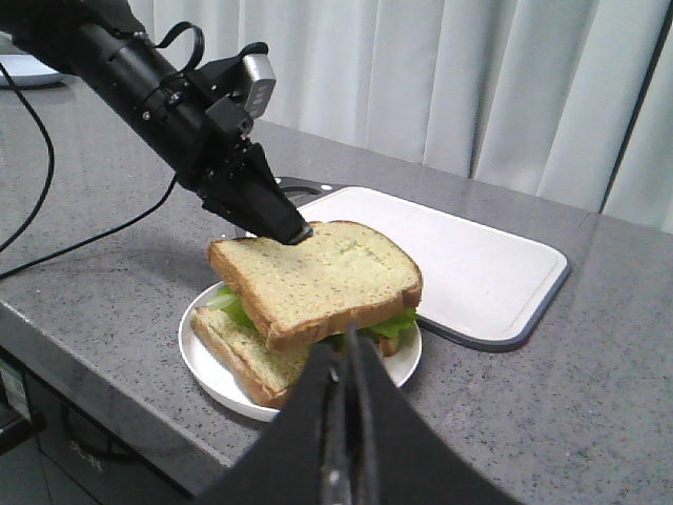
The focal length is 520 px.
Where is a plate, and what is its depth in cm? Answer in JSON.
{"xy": [211, 374], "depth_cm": 36.4}
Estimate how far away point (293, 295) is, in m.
0.347
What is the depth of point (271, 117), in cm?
103.0
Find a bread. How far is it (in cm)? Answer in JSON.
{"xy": [302, 291], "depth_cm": 35.2}
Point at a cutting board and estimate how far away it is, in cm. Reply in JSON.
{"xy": [491, 279], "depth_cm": 52.1}
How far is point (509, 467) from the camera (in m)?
0.322
